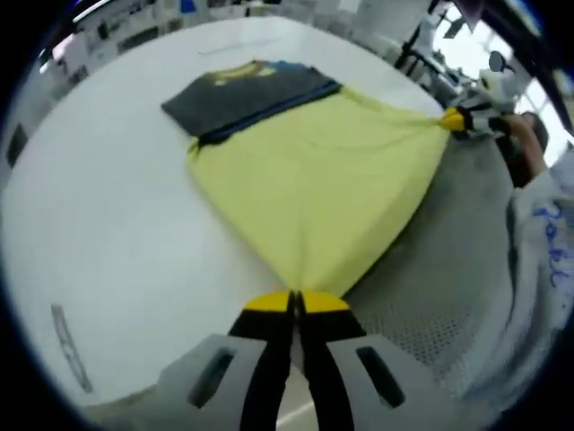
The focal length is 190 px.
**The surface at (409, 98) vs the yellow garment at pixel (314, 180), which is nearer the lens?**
the yellow garment at pixel (314, 180)

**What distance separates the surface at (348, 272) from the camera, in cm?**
14.3 centimeters

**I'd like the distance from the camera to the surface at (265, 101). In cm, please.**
27.4 centimeters

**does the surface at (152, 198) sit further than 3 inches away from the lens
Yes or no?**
yes

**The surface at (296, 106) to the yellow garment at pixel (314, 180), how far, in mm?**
160 millimeters

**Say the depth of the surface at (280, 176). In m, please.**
0.204 meters

